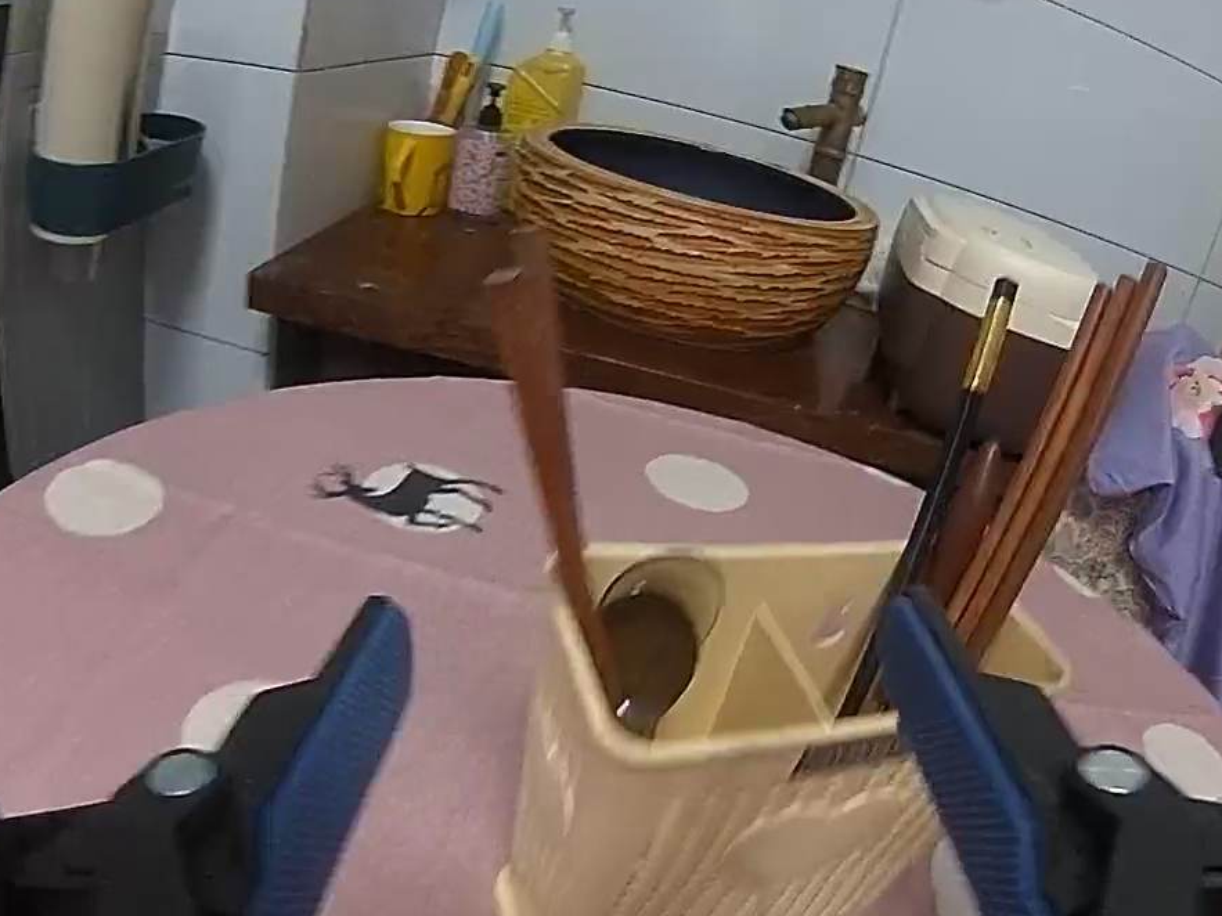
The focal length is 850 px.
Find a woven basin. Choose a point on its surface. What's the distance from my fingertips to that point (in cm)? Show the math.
Where the fingertips would meet: pixel (646, 604), depth ≈ 13.1 cm
Woven basin: pixel (673, 238), depth ≈ 71.9 cm
Ahead = object depth − fingertip depth = 71.9 − 13.1 = 58.8 cm
Right of the fingertips ≈ 2.2 cm
Down from the fingertips ≈ -15.8 cm
Straight-line distance = √(ahead² + right² + down²) = √(58.8² + 2.2² + (-15.8)²) = 60.9 cm
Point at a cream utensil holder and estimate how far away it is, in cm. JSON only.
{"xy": [688, 857], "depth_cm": 19.0}
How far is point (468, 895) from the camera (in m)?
0.262
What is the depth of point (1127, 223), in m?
1.089
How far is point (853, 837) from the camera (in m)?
0.213
